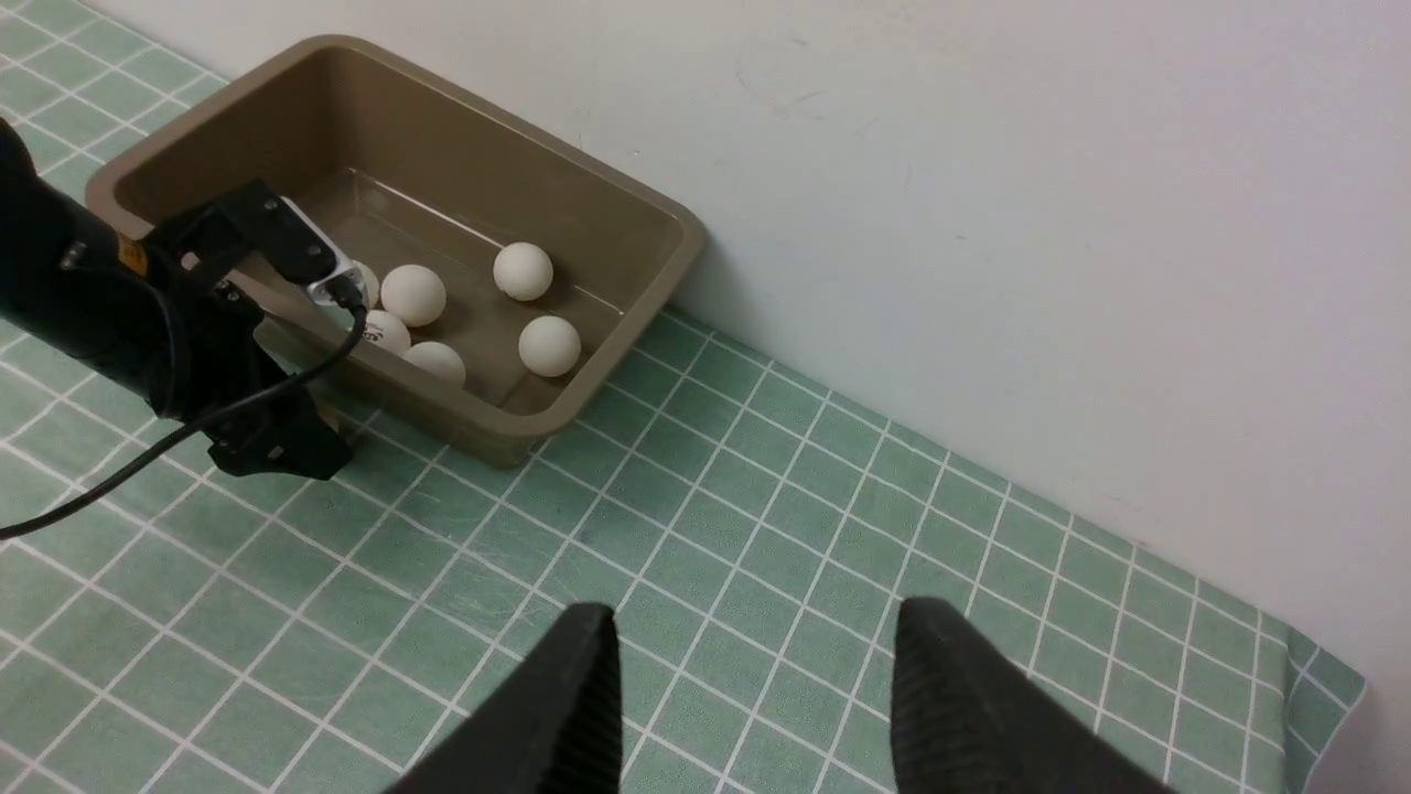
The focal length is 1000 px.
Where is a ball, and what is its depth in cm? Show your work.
Position in the image: (413, 290)
Edges: (390, 272), (436, 318)
Apparent size = √((436 − 390)² + (318 − 272)²) = 65 px
Actual size ≈ 4.0 cm
Distance = focal length × actual size / apparent size = 1000 × 4.0 / 65 = 61.5 cm
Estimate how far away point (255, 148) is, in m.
0.645
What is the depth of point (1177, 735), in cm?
62.7
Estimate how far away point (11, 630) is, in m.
0.489
